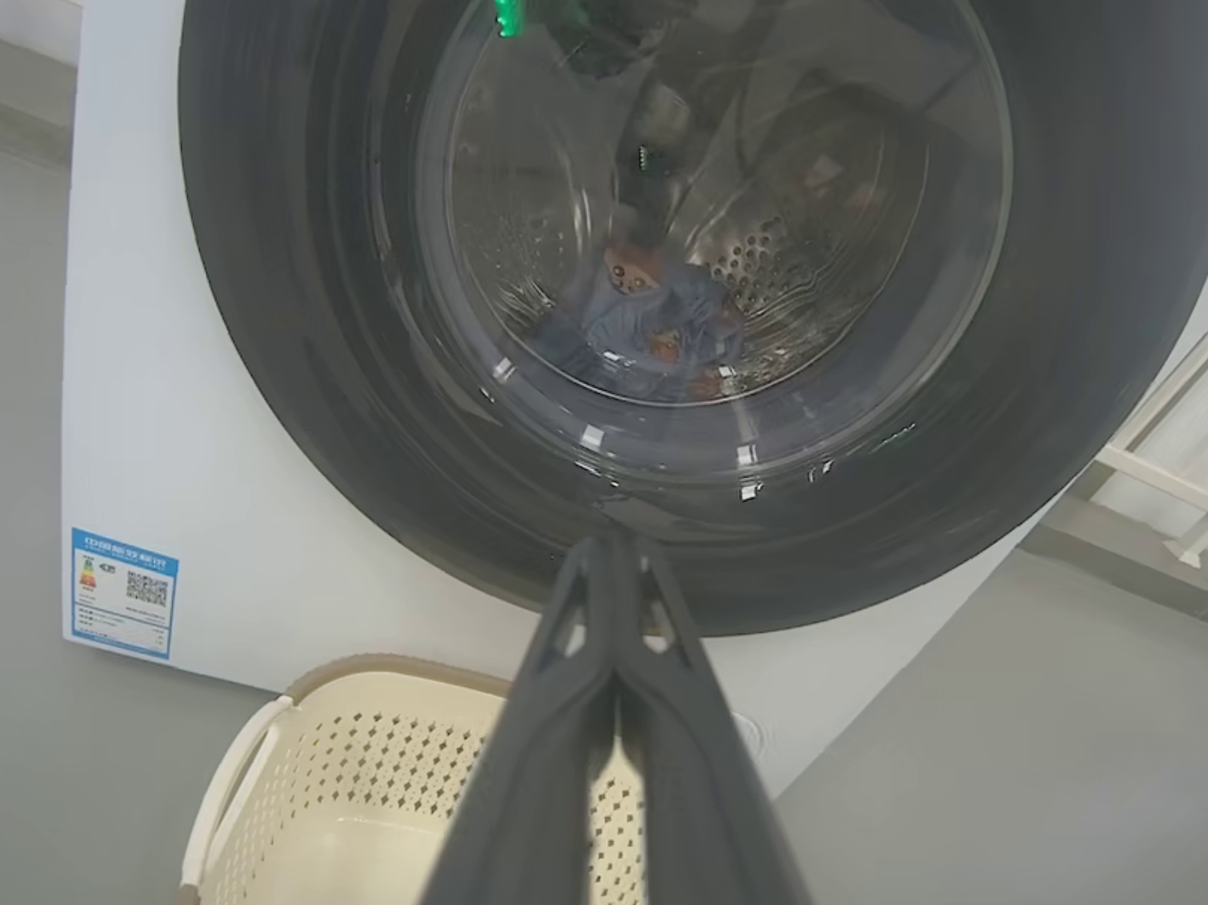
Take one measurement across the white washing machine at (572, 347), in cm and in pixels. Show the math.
Actual size ≈ 57.2 cm
Edges: (66, 347), (1183, 347)
Apparent size = 1183 - 66 = 1117 px
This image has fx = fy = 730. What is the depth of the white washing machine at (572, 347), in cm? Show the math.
Distance = focal length · actual size / apparent size = 730 · 57.2 / 1117 = 37.4 cm
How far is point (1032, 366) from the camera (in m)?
0.366
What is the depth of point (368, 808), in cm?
49.2
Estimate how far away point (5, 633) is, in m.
0.493
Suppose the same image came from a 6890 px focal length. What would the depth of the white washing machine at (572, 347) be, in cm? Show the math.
Distance = focal length · actual size / apparent size = 6890 · 57.2 / 1117 = 352.8 cm
